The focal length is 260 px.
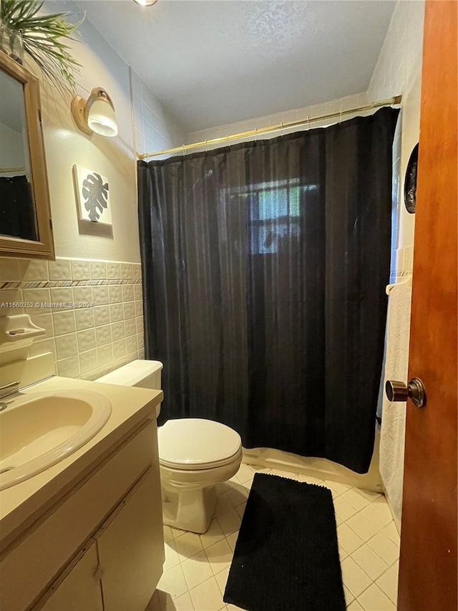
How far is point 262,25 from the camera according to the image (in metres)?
1.27

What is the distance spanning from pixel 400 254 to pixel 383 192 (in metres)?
0.31

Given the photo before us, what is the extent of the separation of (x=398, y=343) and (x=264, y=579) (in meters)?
1.09

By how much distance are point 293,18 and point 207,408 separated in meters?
2.17

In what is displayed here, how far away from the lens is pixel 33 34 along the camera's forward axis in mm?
959

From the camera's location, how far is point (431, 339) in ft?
1.81

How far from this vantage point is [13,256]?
2.95 ft

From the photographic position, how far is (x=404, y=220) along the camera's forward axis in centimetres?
117

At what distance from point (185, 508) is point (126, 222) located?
156 centimetres

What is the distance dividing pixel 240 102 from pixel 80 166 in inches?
50.3

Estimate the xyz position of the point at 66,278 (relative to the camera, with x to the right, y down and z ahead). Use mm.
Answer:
(-731, -122, 1152)

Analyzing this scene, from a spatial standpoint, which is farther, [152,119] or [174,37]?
[152,119]

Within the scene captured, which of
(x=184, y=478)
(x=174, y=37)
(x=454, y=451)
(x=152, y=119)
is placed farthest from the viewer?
(x=152, y=119)

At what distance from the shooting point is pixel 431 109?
1.80 feet

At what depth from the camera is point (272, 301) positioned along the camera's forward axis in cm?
149

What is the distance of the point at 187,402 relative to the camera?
175cm

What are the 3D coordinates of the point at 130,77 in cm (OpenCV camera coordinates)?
(-59, -136, 153)

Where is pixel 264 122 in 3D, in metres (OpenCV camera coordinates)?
(0.28, -1.44, 2.01)

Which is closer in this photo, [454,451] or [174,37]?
[454,451]

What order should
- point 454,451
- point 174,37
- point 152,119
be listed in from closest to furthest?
point 454,451
point 174,37
point 152,119

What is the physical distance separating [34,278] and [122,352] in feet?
2.05

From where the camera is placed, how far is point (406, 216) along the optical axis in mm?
1157

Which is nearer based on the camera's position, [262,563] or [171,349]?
[262,563]
